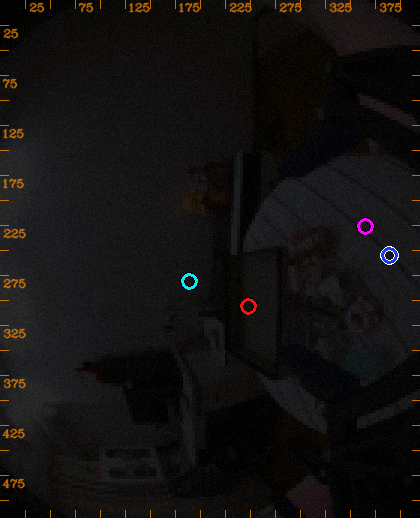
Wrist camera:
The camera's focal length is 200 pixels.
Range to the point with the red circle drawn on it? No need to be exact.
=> Approximately 54 centimeters
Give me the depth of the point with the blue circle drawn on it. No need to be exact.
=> Approximately 21 centimeters
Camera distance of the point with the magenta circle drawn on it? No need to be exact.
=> Approximately 25 centimeters
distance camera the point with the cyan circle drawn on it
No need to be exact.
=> Approximately 152 centimeters
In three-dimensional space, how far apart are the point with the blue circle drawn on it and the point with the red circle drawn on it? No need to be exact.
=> Approximately 39 centimeters
